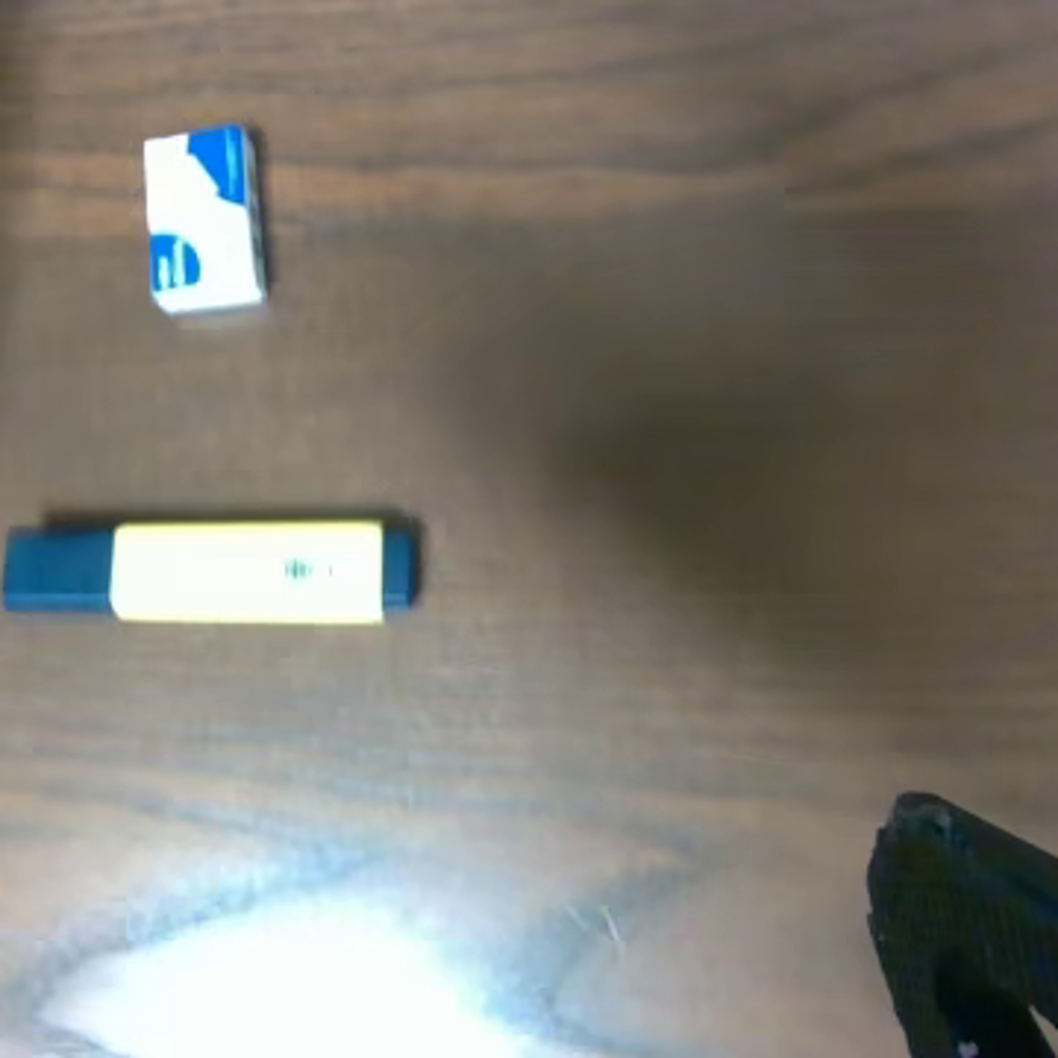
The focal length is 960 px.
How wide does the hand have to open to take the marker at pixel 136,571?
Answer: about 2.6 centimetres
